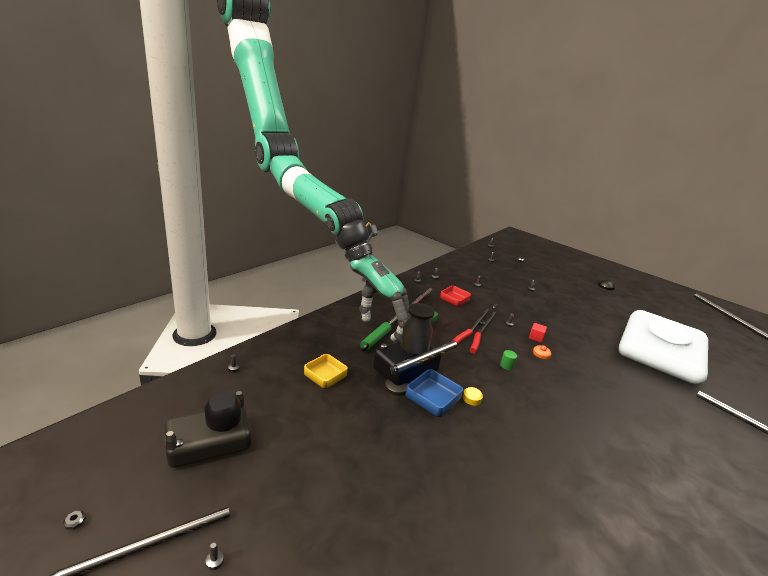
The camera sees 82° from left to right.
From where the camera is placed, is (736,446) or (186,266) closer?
(736,446)

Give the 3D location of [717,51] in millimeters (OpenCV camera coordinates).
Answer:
(1734, -1230, 2279)

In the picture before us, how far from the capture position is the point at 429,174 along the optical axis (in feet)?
11.839

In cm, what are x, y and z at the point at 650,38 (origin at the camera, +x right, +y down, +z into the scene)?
(148.3, -138.8, 243.9)

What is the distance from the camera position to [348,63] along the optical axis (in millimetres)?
2834

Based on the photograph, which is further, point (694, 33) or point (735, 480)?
point (694, 33)

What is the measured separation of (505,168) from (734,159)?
1311mm

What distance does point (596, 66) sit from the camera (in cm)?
264.1

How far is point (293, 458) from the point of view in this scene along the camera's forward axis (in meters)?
0.742

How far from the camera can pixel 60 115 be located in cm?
179.2

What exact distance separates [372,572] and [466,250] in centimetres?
125.8

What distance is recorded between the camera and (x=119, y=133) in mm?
1982

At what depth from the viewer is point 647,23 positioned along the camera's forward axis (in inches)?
95.59

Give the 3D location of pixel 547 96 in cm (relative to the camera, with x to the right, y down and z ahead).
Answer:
(106.8, -125.1, 286.3)

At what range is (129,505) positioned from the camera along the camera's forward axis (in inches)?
24.97

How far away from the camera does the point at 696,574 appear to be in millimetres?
649

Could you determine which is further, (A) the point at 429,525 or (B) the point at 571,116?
(B) the point at 571,116

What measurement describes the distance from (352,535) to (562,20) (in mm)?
3080

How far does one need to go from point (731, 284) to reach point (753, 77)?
1098 mm

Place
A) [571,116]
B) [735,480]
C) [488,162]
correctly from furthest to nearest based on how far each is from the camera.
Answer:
1. [488,162]
2. [571,116]
3. [735,480]

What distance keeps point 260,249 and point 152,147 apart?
922 millimetres

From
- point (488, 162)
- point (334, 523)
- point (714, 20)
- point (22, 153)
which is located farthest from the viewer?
point (488, 162)

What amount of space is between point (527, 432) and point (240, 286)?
215.8 cm
